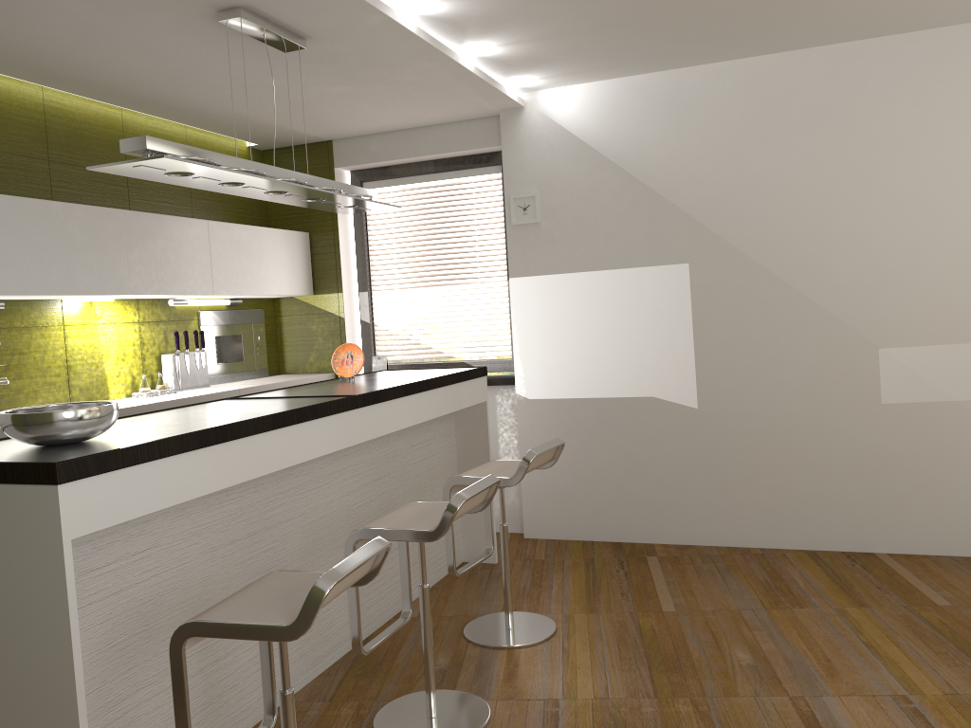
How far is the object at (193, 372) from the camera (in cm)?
493.6
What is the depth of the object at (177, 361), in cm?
481.8
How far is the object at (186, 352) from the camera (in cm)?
488.9
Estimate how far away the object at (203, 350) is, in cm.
501.9
